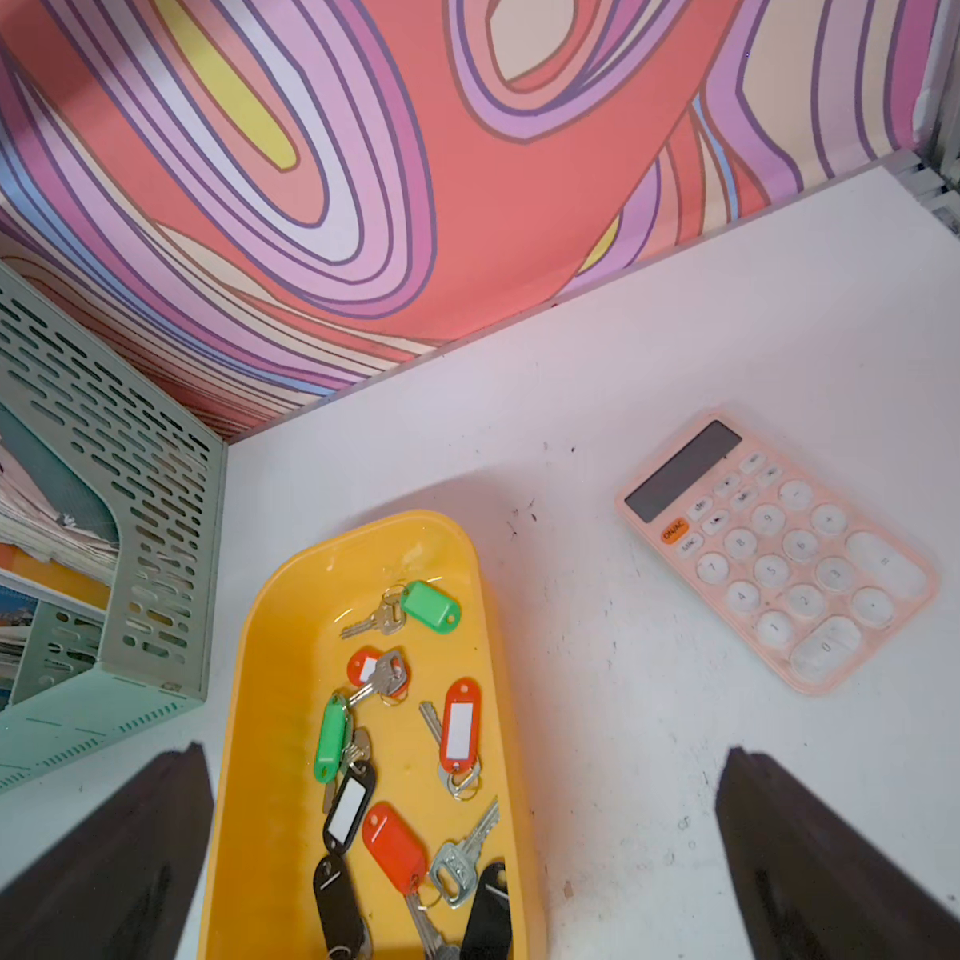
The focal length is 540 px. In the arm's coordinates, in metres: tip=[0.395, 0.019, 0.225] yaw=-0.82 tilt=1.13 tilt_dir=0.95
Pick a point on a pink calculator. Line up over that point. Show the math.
Pink calculator: pixel (778, 552)
Spot straight below the gripper: (648, 860)
Gap right in the picture: about 0.093 m
Gap up in the picture: about 0.128 m
Picture right, in the arm's axes = (cos(yaw), sin(yaw)) = (cos(-0.82), sin(-0.82)) = (0.682, -0.731)
Picture up, in the arm's axes = (-sin(yaw), cos(yaw)) = (0.731, 0.682)
Move = gap right * picture right + gap up * picture up = 0.093 * (0.682, -0.731) + 0.128 * (0.731, 0.682) = (0.157, 0.019) m
New position = tip + move = (0.395, 0.019) + (0.157, 0.019) = (0.552, 0.038) m
Distance to move = sqrt(0.157^2 + 0.019^2) = 0.158 m
Lined up already (within 0.02 m)? 0.158 >= 0.02, so no
